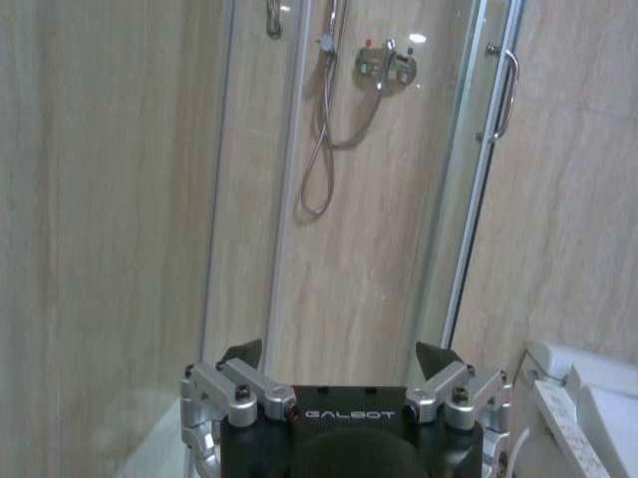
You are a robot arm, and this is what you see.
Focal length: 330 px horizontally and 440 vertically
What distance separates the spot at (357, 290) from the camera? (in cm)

125.7

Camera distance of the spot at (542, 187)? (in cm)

115.9

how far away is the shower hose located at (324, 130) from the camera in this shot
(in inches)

47.3

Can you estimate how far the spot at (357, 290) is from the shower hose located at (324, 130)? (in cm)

46.9

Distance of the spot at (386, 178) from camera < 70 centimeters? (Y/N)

N

